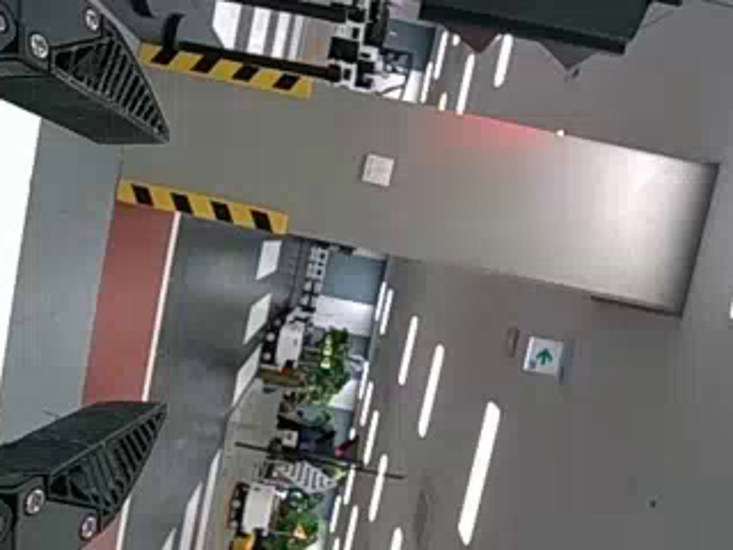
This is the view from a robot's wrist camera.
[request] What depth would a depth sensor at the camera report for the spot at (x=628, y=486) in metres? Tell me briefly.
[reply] Roughly 2.49 m.
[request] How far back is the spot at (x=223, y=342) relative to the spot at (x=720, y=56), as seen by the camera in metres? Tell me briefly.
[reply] 3.00 m.
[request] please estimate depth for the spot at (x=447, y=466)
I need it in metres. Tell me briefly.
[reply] The depth is 5.41 m.
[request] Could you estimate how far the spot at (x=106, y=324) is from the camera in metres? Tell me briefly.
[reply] It's roughly 2.65 m from the lens.
